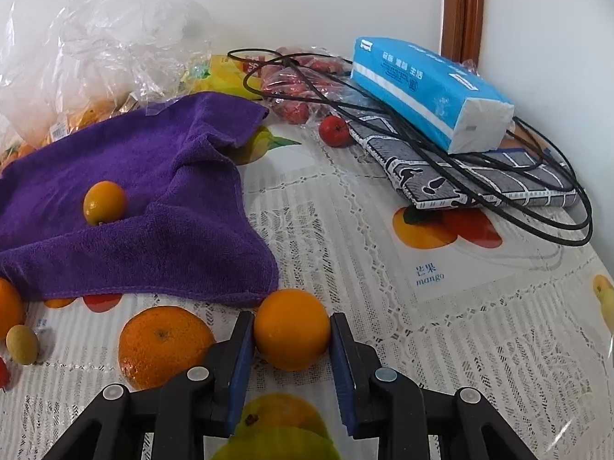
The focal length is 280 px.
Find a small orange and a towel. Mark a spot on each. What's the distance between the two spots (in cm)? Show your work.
Small orange: at (292, 323), depth: about 10.0 cm
Towel: at (185, 237), depth: about 12.9 cm
Difference across the image: about 6.0 cm
Depth difference = 12.9 - 10.0 = 2.9 cm
Total distance = sqrt(difference across the image^2 + depth difference^2) = sqrt(6.0^2 + 2.9^2) = 6.7 cm
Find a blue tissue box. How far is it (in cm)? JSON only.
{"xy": [448, 102], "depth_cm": 16.7}
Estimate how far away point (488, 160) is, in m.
0.192
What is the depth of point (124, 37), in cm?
20.6
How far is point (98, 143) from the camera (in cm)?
26.1
